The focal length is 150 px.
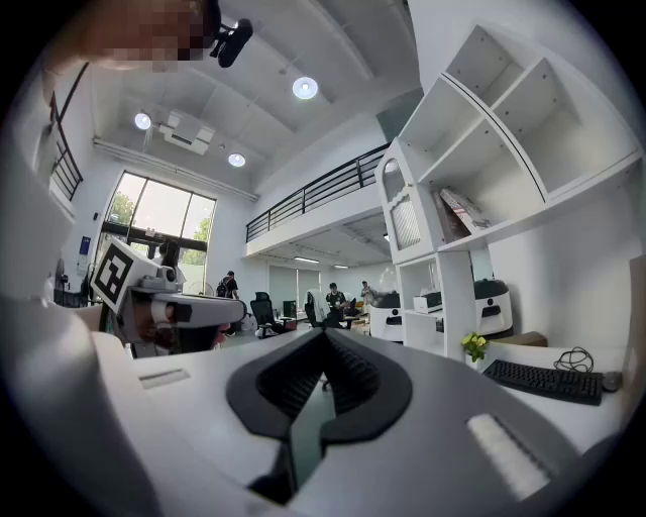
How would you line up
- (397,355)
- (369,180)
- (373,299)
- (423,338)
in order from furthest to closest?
(369,180) → (373,299) → (423,338) → (397,355)

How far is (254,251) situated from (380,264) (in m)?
4.622

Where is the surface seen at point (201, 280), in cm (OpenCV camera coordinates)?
(-382.8, 75.2, 394.7)

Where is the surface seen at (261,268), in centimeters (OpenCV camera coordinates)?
(-233.2, 44.9, 540.4)

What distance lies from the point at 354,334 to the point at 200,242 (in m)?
5.494

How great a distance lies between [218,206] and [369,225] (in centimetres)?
478.7

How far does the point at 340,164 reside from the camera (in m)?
3.047

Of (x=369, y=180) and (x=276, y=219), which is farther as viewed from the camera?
(x=276, y=219)

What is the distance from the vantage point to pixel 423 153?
26.24 inches

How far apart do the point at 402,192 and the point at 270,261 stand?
5479 mm

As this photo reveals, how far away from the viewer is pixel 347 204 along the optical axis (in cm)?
258.1

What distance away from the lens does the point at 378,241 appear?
14.206ft

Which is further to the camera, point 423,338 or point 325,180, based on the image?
point 325,180

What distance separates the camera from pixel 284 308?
550.6 cm

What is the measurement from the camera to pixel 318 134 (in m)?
3.588

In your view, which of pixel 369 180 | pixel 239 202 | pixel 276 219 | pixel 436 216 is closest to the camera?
pixel 436 216

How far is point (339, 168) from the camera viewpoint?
2.980 meters

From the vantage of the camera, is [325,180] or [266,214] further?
[266,214]

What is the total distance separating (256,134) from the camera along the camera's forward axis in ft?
11.626

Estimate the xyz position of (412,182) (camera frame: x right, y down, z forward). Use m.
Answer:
(0.402, -0.339, 0.606)

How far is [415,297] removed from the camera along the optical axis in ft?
2.061

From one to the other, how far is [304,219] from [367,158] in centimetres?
183.2

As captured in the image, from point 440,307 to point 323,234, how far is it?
324.1 centimetres
